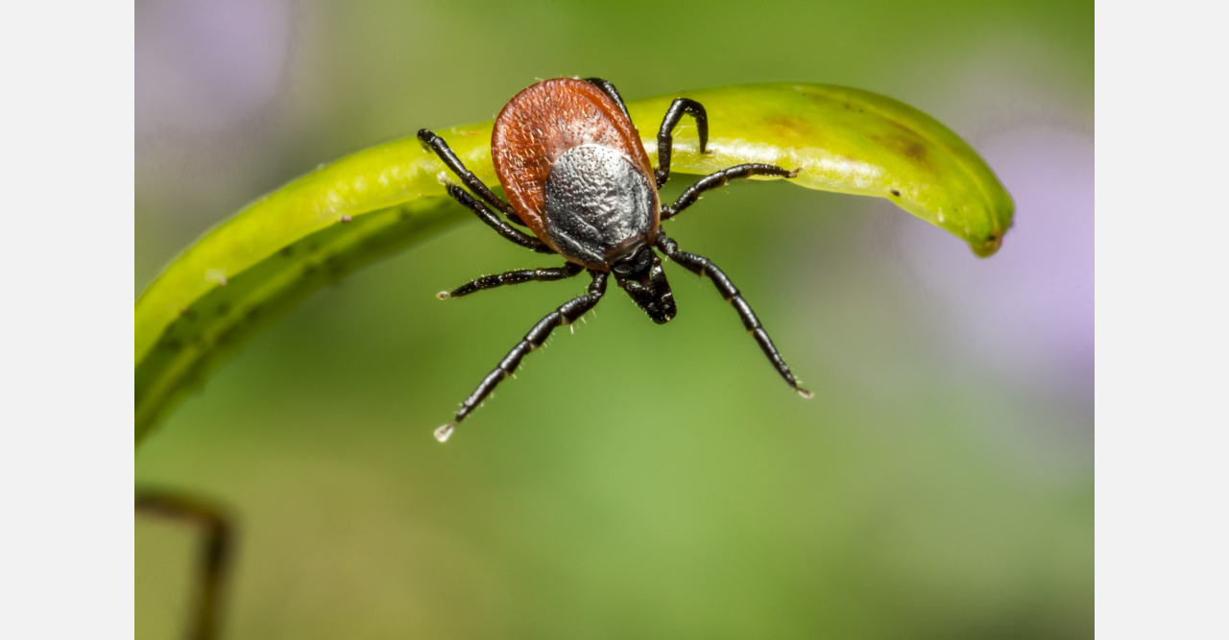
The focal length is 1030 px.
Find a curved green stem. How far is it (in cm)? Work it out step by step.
Pixel: (418, 206)
Edge pixels: (141, 298), (952, 132)
Apparent size = sqrt((952 - 141)^2 + (298 - 132)^2) = 828 px
Actual size: about 1.1 cm
Distance from the camera = focal length * actual size / apparent size = 1030 * 1.1 / 828 = 1.4 cm
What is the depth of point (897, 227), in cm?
2.1
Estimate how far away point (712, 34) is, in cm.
2.1
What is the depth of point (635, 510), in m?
0.020
